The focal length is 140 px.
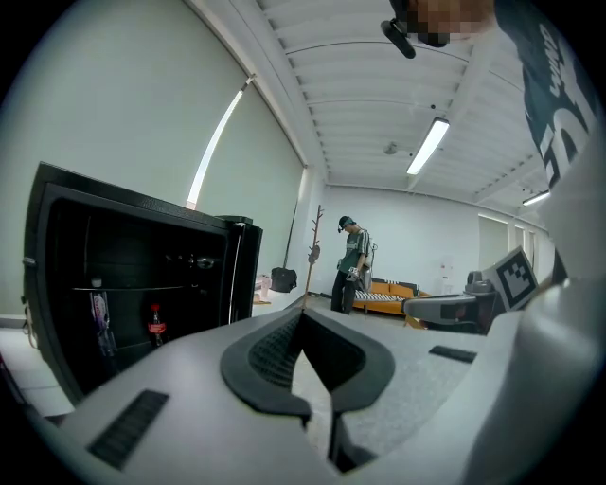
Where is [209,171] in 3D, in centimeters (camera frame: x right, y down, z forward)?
(-68.7, -49.7, 88.9)

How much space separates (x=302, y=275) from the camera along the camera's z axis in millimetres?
2665

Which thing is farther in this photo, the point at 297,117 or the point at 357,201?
the point at 357,201

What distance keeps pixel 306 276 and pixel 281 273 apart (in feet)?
3.51

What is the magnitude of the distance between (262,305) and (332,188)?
3.11 metres

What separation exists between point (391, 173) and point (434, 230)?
166.7 cm

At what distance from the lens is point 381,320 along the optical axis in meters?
2.14

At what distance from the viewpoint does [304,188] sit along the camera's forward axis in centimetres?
256.7

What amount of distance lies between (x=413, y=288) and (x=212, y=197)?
378.7 centimetres

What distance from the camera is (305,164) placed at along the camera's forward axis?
8.301 ft

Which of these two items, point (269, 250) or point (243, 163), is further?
point (269, 250)

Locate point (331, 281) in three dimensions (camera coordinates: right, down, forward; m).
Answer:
(0.681, 1.003, 3.218)

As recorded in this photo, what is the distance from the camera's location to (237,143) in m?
1.06

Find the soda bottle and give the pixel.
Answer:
[155, 325]

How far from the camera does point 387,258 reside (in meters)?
2.92

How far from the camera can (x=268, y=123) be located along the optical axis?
1369 mm

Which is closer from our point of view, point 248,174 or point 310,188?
point 248,174

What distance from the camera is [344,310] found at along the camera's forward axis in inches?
78.98
